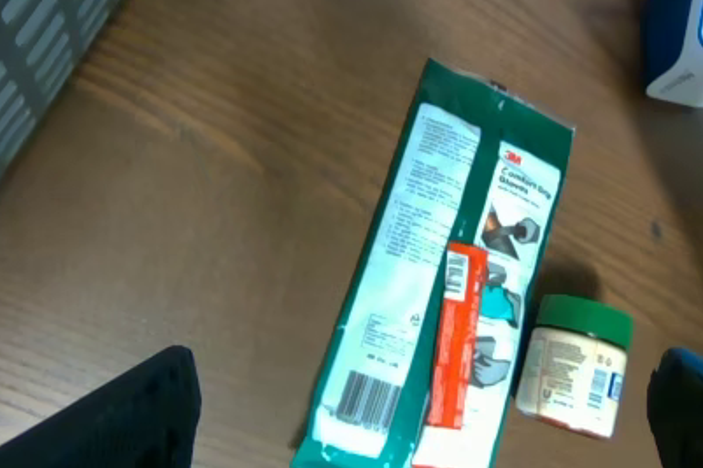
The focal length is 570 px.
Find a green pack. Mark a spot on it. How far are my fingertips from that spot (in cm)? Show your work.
Where the fingertips would meet: pixel (414, 378), depth ≈ 9.5 cm
Green pack: pixel (479, 160), depth ≈ 43.2 cm
Ahead = object depth - fingertip depth = 43.2 - 9.5 = 33.7 cm
Right of the fingertips ≈ 4.6 cm
Down from the fingertips ≈ -4.6 cm
Straight-line distance = √(ahead² + right² + down²) = √(33.7² + 4.6² + (-4.6)²) = 34.3 cm
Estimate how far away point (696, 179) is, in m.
0.525
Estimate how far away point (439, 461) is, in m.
0.374
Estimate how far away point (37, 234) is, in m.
0.331
